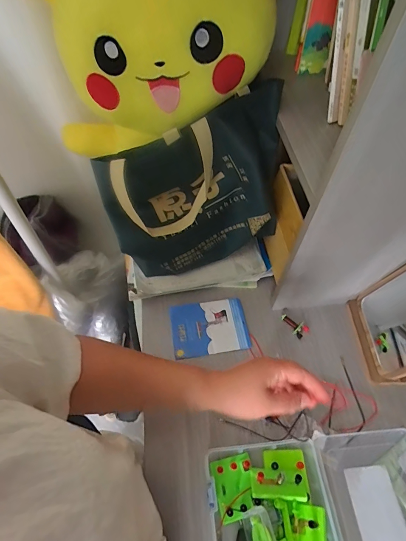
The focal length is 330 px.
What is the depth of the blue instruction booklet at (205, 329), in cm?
60.8
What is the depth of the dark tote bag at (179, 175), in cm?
55.1
